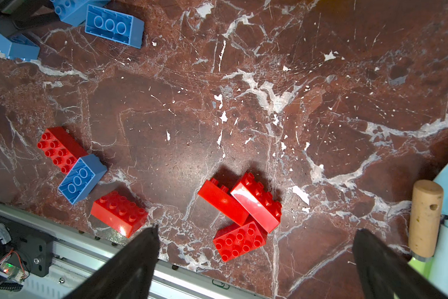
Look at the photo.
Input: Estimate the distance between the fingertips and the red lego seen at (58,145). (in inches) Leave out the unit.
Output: 13.2
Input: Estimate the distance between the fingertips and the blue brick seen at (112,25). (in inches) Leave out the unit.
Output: 11.2
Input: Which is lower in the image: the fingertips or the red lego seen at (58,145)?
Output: the fingertips
